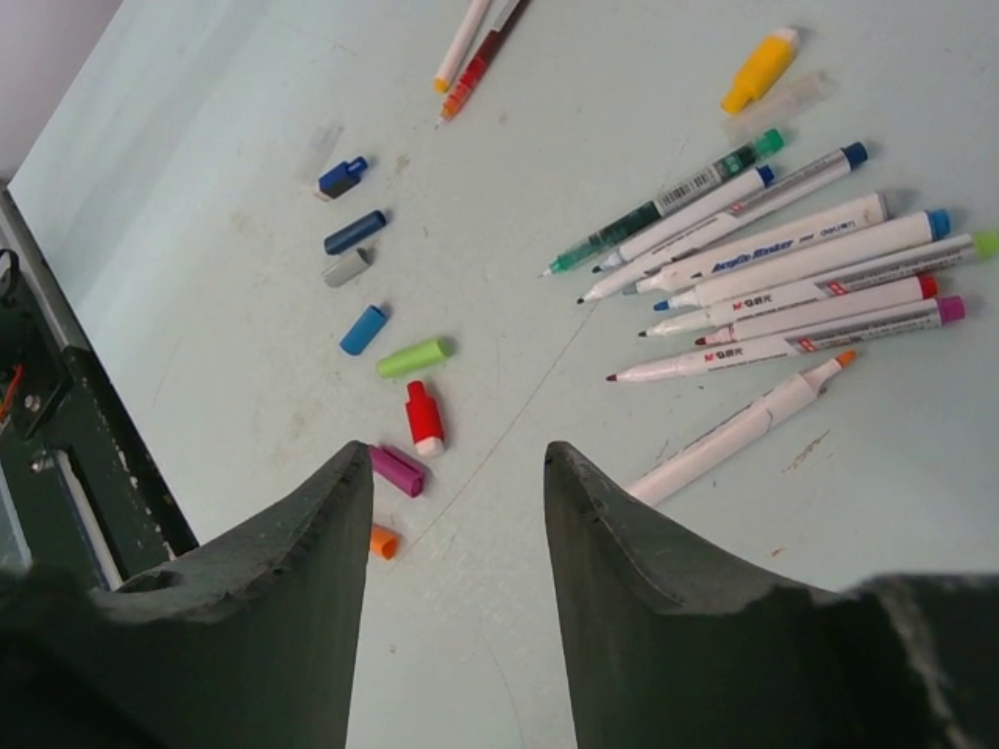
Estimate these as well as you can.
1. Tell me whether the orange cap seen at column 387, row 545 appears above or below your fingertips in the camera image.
Below
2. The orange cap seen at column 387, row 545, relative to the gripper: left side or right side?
Left
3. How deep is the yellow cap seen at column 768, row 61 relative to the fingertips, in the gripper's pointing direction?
0.213 metres
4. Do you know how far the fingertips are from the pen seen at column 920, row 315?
0.196 metres
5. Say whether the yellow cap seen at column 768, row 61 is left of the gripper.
No
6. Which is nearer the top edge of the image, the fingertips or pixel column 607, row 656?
The fingertips
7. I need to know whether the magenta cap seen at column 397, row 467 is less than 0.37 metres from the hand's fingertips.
Yes
